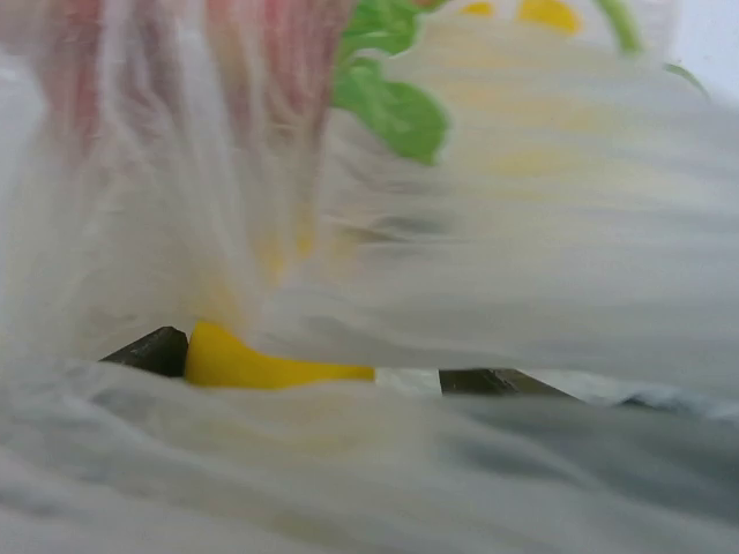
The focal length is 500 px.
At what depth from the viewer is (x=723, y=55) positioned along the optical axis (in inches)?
17.46

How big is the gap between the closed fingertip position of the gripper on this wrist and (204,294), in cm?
6.6

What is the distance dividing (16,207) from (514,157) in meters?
0.25

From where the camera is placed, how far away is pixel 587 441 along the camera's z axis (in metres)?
0.07

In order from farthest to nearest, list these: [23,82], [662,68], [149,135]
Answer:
1. [662,68]
2. [149,135]
3. [23,82]

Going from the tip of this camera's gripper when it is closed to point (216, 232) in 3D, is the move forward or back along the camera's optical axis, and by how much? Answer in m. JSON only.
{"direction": "forward", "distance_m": 0.046}

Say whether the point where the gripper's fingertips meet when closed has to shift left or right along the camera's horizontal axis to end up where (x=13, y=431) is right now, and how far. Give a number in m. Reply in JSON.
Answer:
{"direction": "left", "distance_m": 0.036}

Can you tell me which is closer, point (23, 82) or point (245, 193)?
point (23, 82)

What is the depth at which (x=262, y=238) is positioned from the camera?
0.682ft

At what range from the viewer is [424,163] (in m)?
0.26

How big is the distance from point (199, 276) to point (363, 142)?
0.343 feet

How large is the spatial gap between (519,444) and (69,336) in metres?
0.15

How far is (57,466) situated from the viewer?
77 millimetres

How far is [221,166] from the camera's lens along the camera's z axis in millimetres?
194

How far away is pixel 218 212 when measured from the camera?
0.638 feet

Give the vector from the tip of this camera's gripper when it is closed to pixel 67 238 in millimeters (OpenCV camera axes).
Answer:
(-86, -32, 15)

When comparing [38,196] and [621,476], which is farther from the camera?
[38,196]

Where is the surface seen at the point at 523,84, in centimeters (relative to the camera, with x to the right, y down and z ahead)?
(9.0, -11.3, 30.1)

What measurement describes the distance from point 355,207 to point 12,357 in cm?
15.3

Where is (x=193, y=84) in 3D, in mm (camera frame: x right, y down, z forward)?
(-67, -73, 185)

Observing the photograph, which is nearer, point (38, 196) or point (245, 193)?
point (38, 196)

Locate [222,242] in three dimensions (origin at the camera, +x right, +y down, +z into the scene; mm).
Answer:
(-59, -14, 196)

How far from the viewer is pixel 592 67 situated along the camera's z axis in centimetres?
33.7

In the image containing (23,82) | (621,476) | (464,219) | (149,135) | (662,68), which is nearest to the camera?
(621,476)

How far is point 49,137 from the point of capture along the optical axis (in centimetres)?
15.8

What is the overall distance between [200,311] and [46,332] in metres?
0.05
